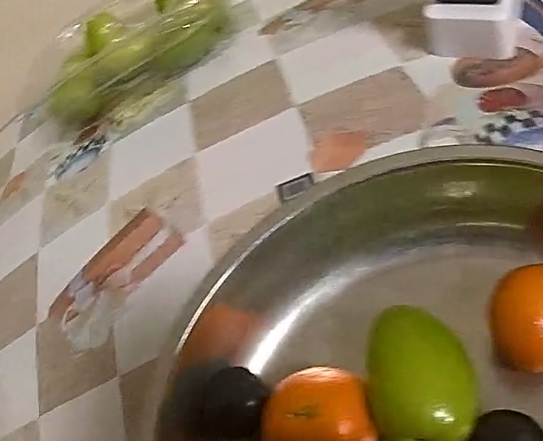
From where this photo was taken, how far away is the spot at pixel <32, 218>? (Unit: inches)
14.1 in
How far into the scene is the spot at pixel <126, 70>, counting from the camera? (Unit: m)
0.360 m
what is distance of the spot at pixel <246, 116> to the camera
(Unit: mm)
305 mm
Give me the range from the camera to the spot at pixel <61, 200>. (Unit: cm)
34.9 cm
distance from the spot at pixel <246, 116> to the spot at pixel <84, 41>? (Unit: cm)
23.2 cm
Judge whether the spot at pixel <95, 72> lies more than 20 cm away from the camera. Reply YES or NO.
YES
